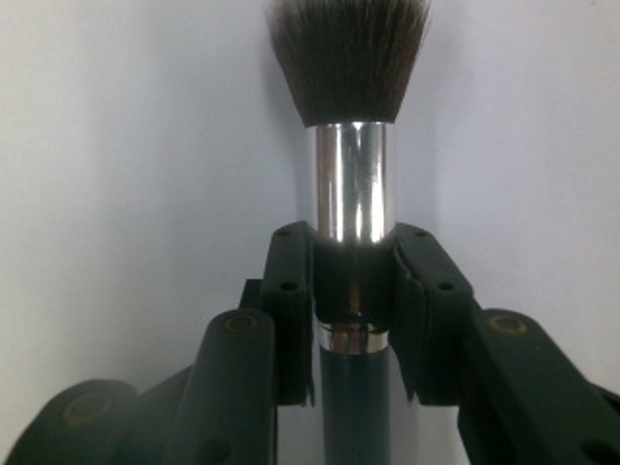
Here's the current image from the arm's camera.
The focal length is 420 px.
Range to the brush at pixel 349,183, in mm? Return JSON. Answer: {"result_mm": 79}
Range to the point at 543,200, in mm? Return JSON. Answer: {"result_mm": 108}
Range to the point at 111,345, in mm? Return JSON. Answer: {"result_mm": 118}
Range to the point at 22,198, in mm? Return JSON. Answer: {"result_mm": 115}
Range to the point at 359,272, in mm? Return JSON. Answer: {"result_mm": 81}
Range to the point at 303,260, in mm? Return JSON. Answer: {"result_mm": 78}
